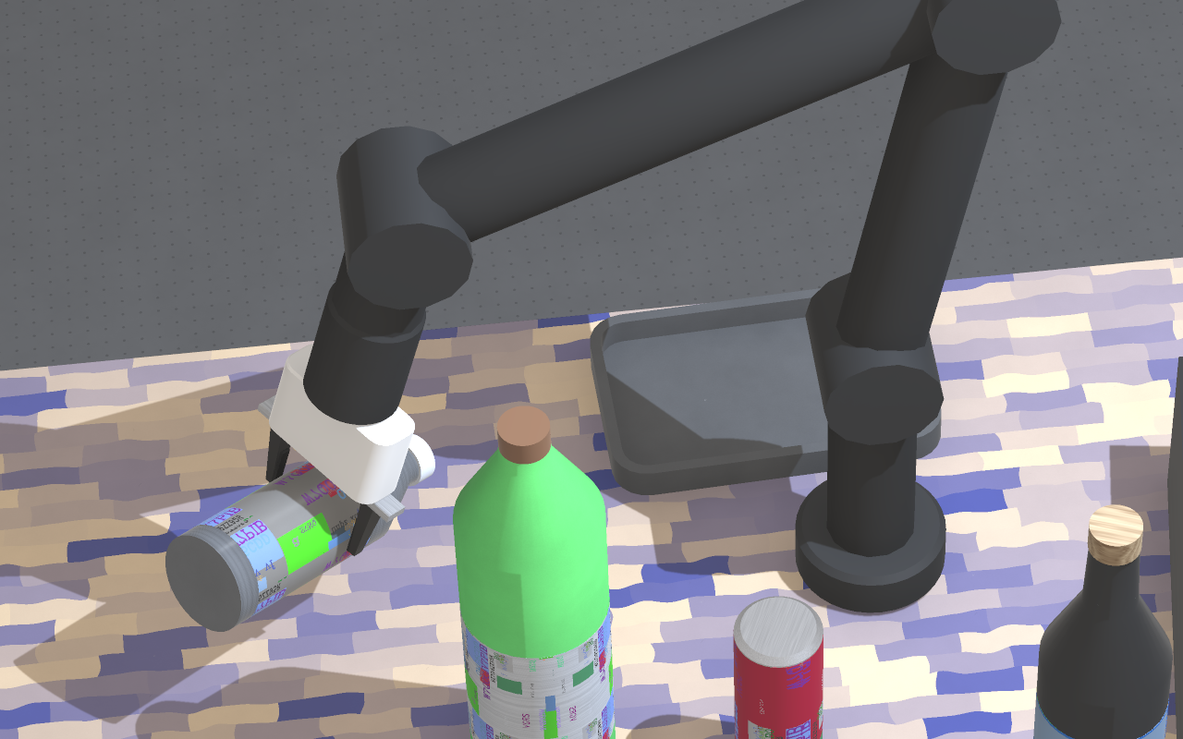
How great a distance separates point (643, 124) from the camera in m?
2.70

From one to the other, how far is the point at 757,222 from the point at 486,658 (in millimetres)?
1313

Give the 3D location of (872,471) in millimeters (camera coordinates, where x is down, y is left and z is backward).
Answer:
(62, -171, -2933)

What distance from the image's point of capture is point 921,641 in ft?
9.82

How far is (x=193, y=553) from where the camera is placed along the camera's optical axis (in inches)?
113.33

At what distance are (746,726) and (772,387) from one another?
32.6cm

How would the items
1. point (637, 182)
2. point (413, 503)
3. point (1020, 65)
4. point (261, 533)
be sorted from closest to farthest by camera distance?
point (1020, 65) < point (261, 533) < point (413, 503) < point (637, 182)

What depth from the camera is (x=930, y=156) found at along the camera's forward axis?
2734 mm

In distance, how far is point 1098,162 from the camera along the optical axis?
4.11 meters

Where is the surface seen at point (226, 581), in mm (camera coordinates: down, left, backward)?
(126, 217, -2867)

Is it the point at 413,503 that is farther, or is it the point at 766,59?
the point at 413,503

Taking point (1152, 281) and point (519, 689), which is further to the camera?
point (1152, 281)

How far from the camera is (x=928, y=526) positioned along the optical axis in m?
3.01

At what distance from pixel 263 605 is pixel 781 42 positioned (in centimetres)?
49.1

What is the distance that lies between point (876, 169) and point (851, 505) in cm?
118.2

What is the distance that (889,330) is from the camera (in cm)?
283.8

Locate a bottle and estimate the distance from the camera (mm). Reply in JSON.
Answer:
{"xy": [534, 591], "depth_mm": 2751}

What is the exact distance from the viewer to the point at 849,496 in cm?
295.6
